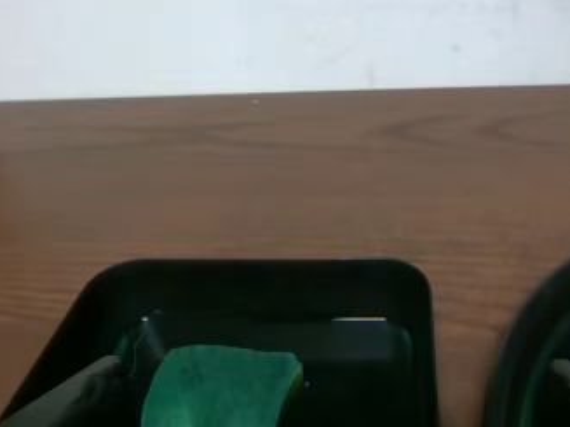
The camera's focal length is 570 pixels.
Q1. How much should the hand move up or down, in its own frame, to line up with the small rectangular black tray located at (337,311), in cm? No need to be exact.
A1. 14 centimetres down

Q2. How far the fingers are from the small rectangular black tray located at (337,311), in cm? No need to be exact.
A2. 23 centimetres

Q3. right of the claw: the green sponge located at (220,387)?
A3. No

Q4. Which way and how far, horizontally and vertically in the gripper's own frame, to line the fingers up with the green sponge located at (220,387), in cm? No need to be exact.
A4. 5 centimetres left, 12 centimetres down

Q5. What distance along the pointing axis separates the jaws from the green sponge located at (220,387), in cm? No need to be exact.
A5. 12 centimetres

